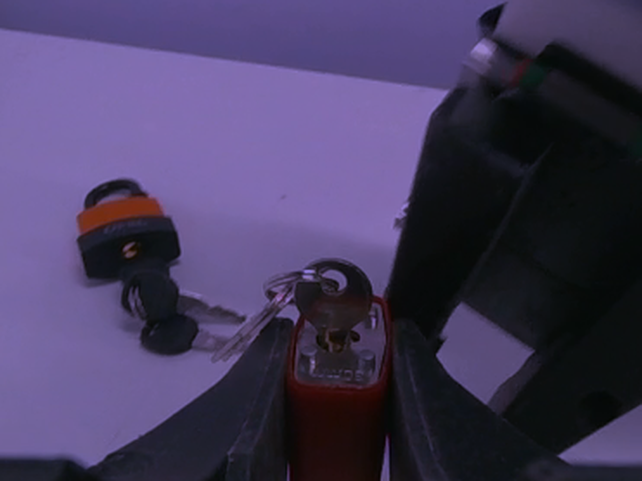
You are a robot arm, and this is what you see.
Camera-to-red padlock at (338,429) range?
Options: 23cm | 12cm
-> 12cm
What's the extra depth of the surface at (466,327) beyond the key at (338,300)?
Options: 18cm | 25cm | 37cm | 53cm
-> 18cm
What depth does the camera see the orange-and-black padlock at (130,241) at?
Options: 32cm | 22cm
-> 32cm
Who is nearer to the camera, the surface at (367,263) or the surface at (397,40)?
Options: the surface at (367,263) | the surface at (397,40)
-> the surface at (367,263)
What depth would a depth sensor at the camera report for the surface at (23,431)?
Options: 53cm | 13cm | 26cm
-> 26cm
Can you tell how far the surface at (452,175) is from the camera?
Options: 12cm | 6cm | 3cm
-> 12cm
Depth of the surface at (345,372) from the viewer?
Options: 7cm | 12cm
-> 12cm
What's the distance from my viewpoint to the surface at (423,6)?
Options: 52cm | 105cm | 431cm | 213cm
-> 52cm
